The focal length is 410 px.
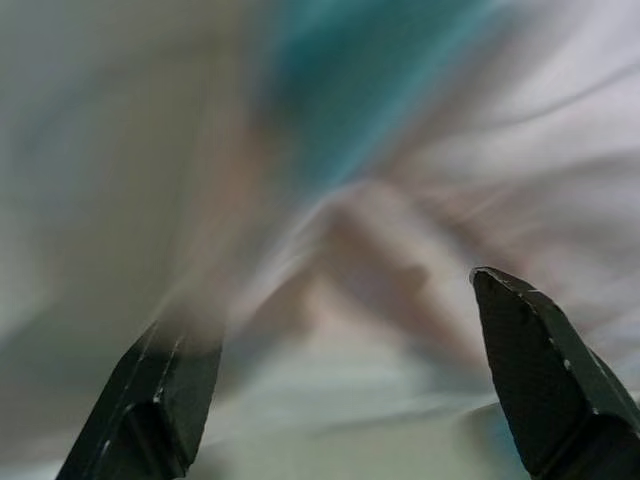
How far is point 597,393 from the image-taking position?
0.069 metres

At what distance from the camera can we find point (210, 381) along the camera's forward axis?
0.096 m

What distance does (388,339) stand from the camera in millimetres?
148

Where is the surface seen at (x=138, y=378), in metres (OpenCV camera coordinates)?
(-0.033, 0.025, 0.072)

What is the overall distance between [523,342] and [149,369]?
76 millimetres

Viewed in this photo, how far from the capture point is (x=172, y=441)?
0.076 meters

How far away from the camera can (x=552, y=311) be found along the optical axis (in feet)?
0.278

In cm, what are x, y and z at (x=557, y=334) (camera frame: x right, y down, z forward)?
(4.6, 1.9, 7.9)

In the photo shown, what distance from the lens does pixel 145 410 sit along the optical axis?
0.227 ft

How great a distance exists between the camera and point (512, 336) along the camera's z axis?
9.2cm

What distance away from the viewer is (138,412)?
6.9cm

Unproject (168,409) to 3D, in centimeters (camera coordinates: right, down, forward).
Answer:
(-2.8, 3.1, 7.3)

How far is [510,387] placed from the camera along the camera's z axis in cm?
9.1
